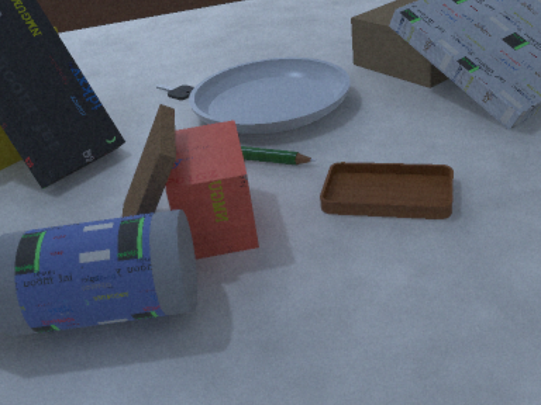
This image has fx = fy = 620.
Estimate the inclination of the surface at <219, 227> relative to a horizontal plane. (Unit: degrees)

90

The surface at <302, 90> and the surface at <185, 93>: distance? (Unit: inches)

4.9

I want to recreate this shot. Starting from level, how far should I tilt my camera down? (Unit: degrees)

33

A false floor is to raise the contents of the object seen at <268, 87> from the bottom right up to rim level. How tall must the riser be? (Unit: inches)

0.6

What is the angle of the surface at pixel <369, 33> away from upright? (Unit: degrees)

0

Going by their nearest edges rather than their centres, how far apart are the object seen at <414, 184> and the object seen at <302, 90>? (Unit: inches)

2.8

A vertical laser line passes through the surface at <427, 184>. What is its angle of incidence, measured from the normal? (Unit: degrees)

0

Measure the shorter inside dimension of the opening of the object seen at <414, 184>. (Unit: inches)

2.0

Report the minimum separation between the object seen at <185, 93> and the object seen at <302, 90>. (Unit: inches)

0.9

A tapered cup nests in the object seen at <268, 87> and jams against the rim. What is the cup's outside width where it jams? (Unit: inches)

5.6

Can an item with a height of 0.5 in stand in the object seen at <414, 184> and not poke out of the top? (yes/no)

no

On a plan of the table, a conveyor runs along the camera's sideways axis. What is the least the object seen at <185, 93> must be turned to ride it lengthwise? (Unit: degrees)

41

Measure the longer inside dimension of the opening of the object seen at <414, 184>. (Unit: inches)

3.3

